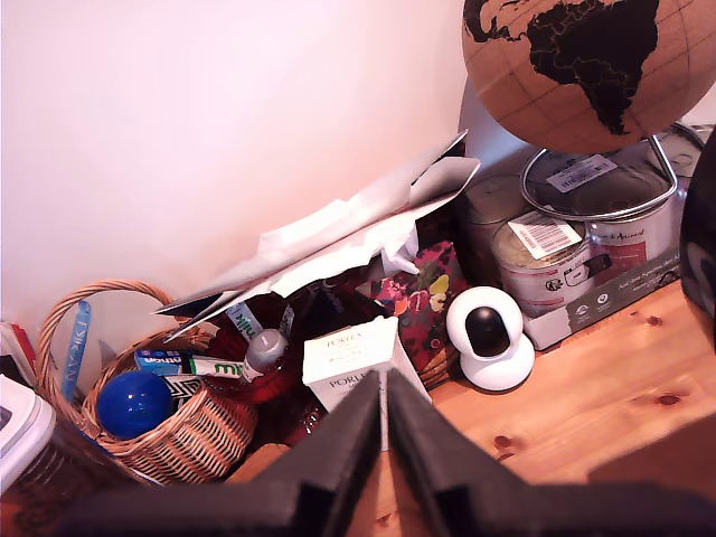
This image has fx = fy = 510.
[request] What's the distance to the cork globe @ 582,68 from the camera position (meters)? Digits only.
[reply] 0.418
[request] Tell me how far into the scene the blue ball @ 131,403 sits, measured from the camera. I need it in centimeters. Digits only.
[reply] 58.9
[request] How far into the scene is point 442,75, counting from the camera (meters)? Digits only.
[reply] 0.608
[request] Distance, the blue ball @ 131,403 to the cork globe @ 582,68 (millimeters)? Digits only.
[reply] 576
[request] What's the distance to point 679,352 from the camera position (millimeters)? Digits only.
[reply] 551
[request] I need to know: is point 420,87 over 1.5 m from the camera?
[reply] no
